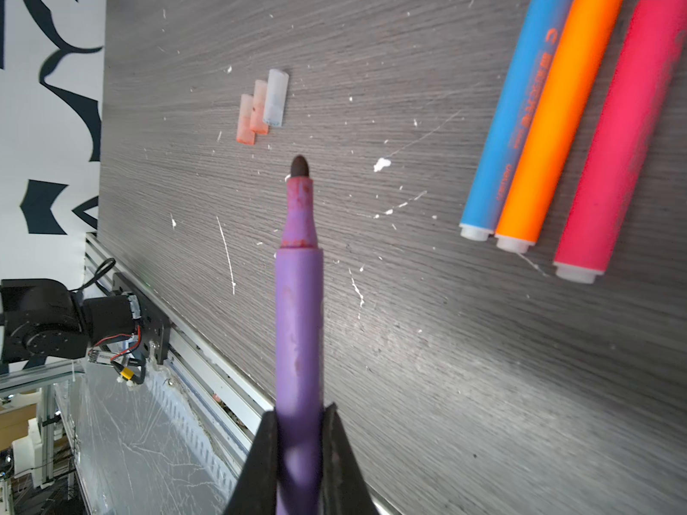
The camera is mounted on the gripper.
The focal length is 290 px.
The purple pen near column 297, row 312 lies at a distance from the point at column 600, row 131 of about 134 millimetres.
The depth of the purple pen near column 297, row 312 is 76 millimetres.
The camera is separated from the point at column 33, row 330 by 264 millimetres.
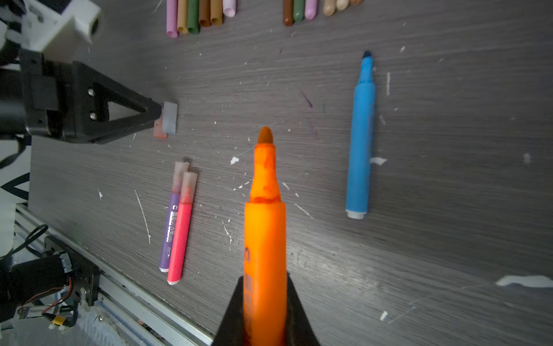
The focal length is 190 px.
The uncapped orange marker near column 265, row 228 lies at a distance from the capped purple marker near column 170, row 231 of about 217 millimetres.
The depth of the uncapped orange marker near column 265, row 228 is 61 millimetres.
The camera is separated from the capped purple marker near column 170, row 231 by 238 millimetres.
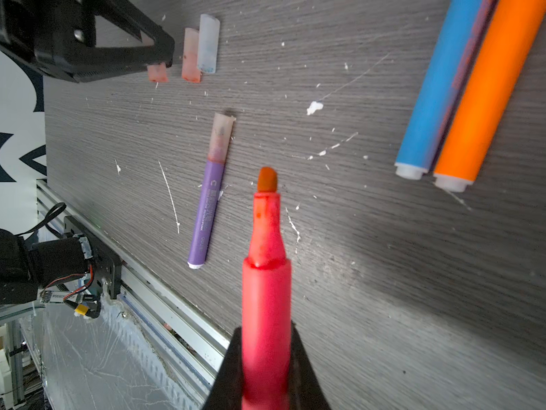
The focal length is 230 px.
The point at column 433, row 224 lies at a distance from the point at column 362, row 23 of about 112 millimetres.
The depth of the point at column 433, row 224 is 122 millimetres.
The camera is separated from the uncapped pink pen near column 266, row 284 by 62 millimetres.
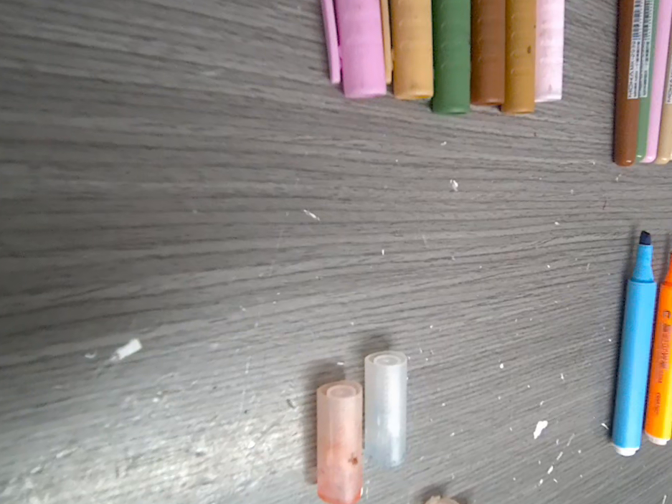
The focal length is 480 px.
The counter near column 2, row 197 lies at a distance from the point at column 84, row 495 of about 73 millimetres.
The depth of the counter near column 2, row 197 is 121 millimetres.
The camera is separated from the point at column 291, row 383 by 160 millimetres.
